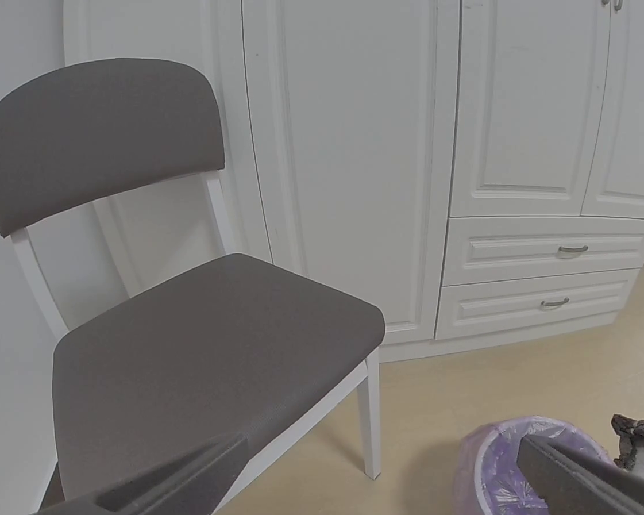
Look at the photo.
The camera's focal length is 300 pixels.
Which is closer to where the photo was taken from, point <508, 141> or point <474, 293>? point <508, 141>
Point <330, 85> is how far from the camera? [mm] 525
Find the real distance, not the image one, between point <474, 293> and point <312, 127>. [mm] 566
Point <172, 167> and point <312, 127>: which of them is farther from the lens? point <312, 127>
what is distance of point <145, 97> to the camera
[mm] 421
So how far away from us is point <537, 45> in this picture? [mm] 453
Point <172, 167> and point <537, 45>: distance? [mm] 742
